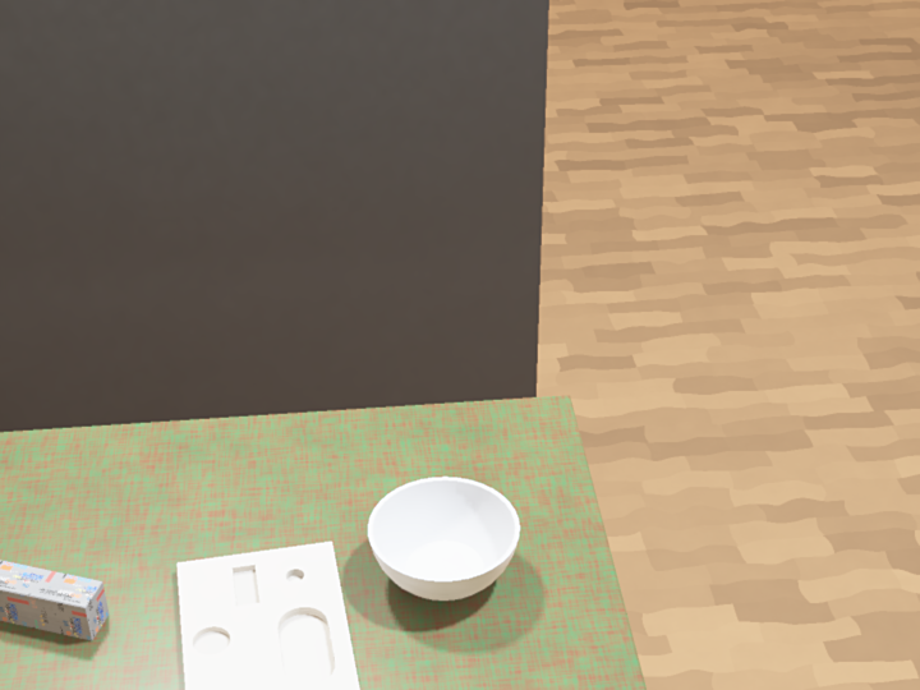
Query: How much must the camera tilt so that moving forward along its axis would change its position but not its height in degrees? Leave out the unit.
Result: 36
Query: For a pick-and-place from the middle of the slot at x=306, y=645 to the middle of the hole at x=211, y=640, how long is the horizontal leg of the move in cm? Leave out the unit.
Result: 6.9
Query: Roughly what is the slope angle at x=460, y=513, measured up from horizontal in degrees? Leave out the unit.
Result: 59
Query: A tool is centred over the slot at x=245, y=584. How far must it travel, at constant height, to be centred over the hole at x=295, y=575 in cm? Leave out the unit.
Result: 3.7
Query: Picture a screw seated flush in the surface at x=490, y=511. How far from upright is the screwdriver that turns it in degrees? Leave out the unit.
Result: 70
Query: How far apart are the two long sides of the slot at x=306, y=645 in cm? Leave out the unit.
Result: 3.7
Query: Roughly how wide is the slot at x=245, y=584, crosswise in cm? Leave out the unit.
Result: 1.8
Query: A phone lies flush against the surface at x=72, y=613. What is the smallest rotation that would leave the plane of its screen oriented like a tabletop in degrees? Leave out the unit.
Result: 90
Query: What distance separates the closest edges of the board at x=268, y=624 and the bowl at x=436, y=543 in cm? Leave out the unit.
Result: 3.5
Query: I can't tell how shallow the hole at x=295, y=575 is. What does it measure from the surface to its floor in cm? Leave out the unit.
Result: 0.7
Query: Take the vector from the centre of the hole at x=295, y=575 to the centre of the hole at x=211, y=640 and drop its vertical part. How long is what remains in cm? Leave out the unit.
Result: 8.5
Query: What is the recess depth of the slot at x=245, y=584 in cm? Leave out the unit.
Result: 0.6
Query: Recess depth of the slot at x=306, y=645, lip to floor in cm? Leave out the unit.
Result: 0.8
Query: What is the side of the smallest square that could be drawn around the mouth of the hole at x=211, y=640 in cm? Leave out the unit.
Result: 2.8
